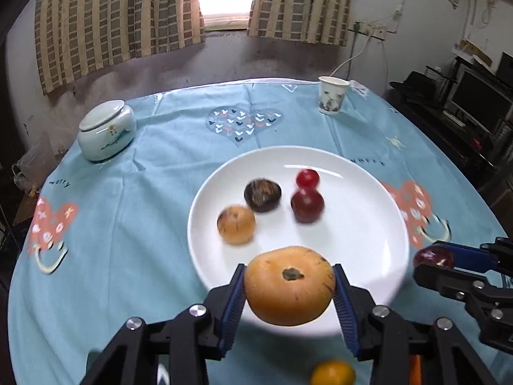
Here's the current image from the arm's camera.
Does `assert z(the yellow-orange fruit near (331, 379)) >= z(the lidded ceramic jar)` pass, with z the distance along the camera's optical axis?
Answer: no
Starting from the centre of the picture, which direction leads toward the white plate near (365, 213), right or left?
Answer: right
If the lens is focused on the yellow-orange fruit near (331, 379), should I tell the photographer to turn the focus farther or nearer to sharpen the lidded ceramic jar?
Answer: farther
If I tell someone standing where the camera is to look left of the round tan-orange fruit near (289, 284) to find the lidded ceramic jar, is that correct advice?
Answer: yes
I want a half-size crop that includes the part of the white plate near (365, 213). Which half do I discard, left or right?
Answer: left
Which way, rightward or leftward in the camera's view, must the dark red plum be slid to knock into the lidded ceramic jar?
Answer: leftward
